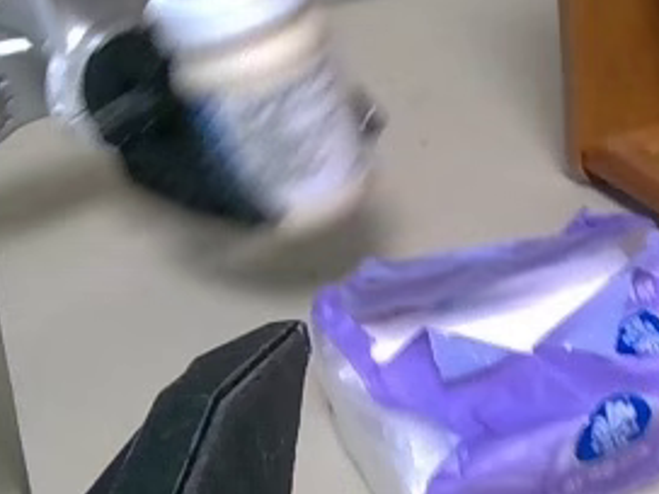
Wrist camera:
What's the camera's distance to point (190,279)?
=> 0.437 metres
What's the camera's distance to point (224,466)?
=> 0.083 metres
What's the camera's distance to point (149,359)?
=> 0.383 metres
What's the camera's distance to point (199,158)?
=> 0.361 metres
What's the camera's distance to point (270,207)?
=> 0.357 metres
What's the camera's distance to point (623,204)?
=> 0.442 metres
